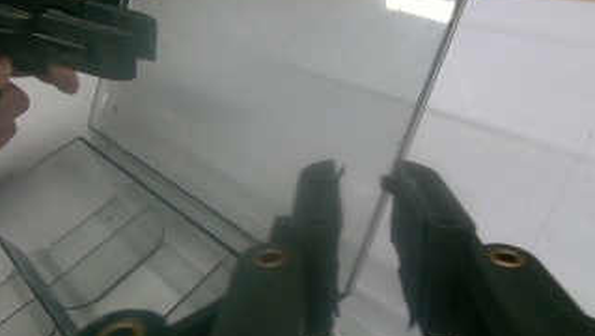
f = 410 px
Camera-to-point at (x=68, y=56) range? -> ~20.3 centimeters
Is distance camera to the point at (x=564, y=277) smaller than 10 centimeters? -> no
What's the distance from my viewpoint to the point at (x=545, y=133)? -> ~20.7 centimeters
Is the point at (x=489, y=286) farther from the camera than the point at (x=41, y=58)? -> no
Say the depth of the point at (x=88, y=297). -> ~20.3 centimeters
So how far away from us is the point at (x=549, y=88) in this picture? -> ~23.2 centimeters
